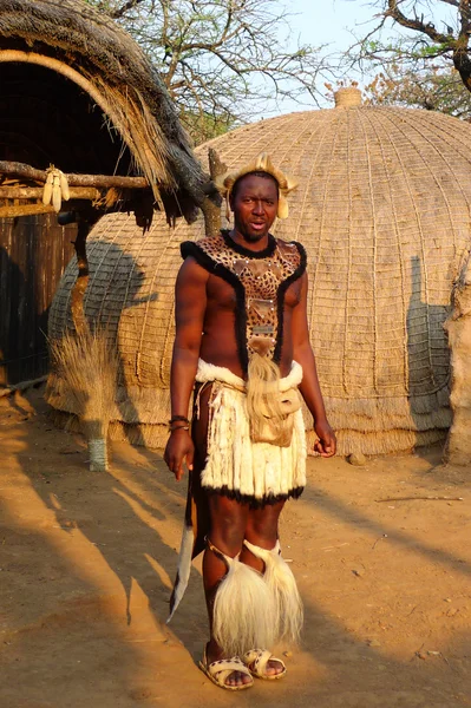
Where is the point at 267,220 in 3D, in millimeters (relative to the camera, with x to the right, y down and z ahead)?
(118, -495, 3119)

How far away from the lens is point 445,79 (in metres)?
16.8

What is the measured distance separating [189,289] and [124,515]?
2.67 metres

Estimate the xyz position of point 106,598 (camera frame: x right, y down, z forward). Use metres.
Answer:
(-0.60, 1.14, 3.92)

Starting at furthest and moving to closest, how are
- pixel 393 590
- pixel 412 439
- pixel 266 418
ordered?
pixel 412 439 → pixel 393 590 → pixel 266 418

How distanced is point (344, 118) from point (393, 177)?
1.34 meters

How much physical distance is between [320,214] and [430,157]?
1287 mm

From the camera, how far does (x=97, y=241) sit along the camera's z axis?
8.16 m

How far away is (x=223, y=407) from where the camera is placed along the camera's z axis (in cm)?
307

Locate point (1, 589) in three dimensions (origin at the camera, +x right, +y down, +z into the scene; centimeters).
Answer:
(-111, 112, 401)

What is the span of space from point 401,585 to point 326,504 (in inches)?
62.8

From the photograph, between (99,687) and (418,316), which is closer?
(99,687)

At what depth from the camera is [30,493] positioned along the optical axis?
231 inches

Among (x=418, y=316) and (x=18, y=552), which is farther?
(x=418, y=316)

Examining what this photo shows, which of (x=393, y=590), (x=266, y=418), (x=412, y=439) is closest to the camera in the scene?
(x=266, y=418)

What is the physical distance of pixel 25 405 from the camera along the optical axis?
916 cm

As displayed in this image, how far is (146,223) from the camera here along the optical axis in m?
6.06

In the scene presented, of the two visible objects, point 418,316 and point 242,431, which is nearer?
point 242,431

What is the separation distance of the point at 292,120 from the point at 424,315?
10.0 feet

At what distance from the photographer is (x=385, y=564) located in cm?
447

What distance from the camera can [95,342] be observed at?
663 cm

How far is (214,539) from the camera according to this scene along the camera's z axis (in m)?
3.10

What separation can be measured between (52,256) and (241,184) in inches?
312
